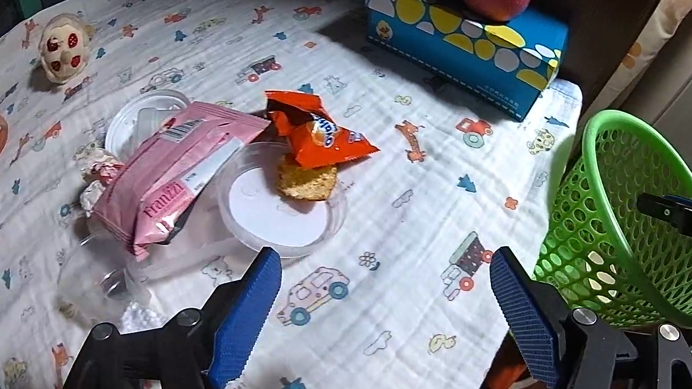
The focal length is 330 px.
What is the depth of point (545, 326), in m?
0.072
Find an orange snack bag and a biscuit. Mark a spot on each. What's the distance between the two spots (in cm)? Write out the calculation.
Orange snack bag: pixel (320, 134), depth ~ 23.2 cm
Biscuit: pixel (307, 178), depth ~ 23.8 cm
Gap across the image ~ 3.4 cm
Depth gap = 23.8 - 23.2 = 0.6 cm
Total distance = sqrt(gap across the image**2 + depth gap**2) = sqrt(3.4**2 + 0.6**2) = 3.5 cm
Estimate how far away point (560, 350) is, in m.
0.064
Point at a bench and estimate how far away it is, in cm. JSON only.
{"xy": [384, 176], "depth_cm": 27.9}
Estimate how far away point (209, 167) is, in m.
0.183
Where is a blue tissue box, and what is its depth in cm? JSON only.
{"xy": [464, 42], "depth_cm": 31.6}
